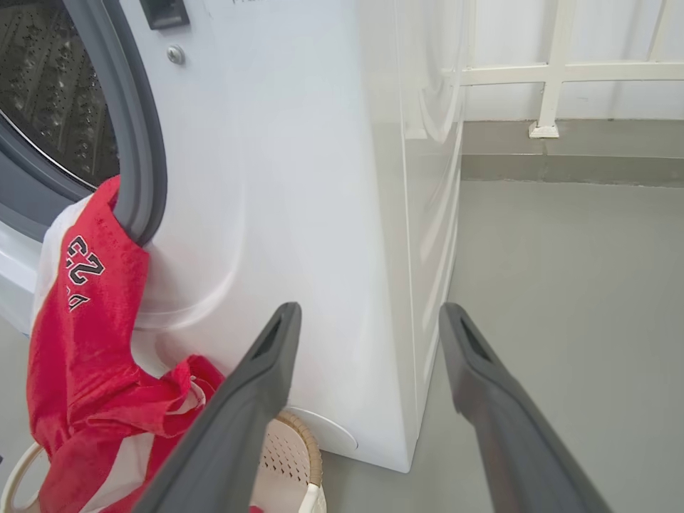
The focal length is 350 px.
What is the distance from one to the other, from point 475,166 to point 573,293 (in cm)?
48.5

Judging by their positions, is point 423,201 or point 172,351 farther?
point 172,351

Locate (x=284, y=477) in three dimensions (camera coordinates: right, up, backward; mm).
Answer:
(-72, -275, -412)

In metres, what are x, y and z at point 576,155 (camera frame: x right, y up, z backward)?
(0.590, 0.255, -0.859)

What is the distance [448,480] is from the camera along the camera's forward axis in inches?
15.51

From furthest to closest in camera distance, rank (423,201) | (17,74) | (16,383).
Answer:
1. (16,383)
2. (17,74)
3. (423,201)

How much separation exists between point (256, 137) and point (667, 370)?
0.624 meters

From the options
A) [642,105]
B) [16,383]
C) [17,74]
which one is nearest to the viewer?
[17,74]

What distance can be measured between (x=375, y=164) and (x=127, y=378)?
11.91 inches

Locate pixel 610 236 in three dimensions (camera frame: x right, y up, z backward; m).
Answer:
(0.574, 0.043, -0.709)

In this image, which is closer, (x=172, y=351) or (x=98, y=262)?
(x=98, y=262)

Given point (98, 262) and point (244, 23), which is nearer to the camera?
point (244, 23)

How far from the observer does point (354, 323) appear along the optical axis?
0.237 meters

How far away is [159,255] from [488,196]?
2.728ft

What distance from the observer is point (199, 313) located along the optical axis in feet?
1.020

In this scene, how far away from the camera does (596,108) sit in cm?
100.5

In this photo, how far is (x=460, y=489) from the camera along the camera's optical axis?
38.4 centimetres

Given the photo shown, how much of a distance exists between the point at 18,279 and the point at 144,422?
0.265 meters

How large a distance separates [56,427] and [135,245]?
7.29 inches

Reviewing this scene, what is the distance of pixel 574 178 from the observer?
0.885 metres

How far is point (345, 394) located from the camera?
0.306 metres

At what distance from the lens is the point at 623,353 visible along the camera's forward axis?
487mm

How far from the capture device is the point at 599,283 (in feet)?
2.001
